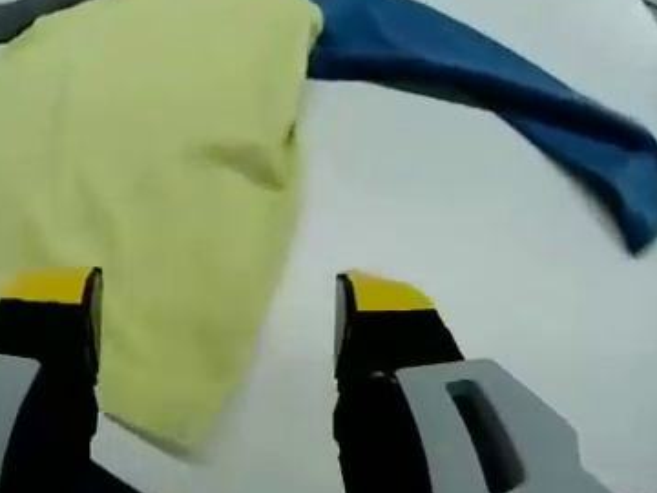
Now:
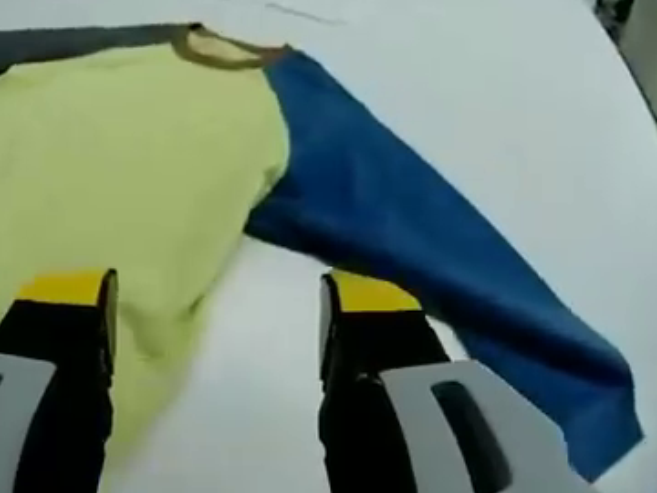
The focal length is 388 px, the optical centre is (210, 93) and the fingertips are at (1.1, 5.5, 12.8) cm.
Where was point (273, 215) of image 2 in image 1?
[326, 60]
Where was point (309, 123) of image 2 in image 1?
out of view
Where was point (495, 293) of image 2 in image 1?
[519, 82]
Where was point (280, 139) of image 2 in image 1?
[308, 8]
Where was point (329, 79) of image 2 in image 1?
out of view
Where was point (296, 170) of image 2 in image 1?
[331, 27]
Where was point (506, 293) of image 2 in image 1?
[527, 82]
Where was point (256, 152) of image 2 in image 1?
[292, 21]
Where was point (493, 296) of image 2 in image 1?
[518, 83]
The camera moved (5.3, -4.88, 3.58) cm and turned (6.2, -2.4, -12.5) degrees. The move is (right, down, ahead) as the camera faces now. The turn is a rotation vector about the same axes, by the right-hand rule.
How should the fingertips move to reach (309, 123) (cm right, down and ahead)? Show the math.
In image 1: out of view, so can't triangulate
Depth by eye ≈ 28.8 cm
Right of the camera ≈ 7.5 cm
Down from the camera ≈ 2.3 cm
From the fingertips = (right, down, depth) − fingertips = (7.5, 2.3, 28.8) − (1.1, 5.5, 12.8) = (6.4, -3.2, 16.0) cm
Between the fingers? no
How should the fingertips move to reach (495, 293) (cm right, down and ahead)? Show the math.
In image 1: (519, 82)
Lens distortion: too large to triangulate
Depth by eye ≈ 14.6 cm
Right of the camera ≈ 15.3 cm
Down from the camera ≈ 10.7 cm
From the fingertips = (right, down, depth) − fingertips = (15.3, 10.7, 14.6) − (1.1, 5.5, 12.8) = (14.2, 5.2, 1.8) cm
Between the fingers? no
